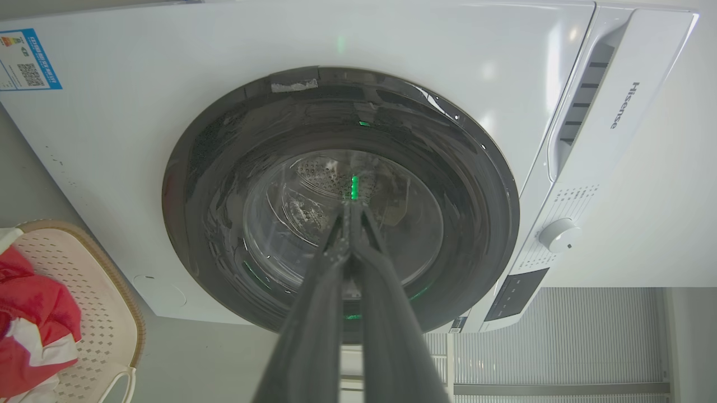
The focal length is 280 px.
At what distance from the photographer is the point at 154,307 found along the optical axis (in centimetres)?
60.2

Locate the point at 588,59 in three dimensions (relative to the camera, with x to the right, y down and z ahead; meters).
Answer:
(0.250, -0.145, 0.285)

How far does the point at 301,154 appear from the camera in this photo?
1.106 feet

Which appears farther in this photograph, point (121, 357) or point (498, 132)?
point (121, 357)

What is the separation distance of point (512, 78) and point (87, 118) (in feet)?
1.744

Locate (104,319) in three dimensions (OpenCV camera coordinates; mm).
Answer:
(-417, 209, 431)

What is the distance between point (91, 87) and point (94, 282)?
28.3cm

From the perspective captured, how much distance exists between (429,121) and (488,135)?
67 millimetres

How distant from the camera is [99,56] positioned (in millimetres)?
306

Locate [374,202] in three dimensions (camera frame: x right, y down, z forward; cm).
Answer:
(2.7, 1.6, 43.2)

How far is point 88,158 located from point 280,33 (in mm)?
355

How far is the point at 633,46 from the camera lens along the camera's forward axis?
0.274m

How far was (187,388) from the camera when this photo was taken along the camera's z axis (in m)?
0.752

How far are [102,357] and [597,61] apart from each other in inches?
31.98

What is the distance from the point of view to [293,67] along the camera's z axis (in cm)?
29.3

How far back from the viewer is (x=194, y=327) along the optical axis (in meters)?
0.785

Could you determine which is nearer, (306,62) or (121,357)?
(306,62)

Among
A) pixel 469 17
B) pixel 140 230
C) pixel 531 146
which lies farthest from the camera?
pixel 140 230

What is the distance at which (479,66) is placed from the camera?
11.00 inches

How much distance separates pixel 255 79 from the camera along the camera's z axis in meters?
0.288

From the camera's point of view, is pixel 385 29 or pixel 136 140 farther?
pixel 136 140

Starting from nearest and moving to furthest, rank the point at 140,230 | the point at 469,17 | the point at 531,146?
the point at 469,17
the point at 531,146
the point at 140,230

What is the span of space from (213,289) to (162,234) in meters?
0.130
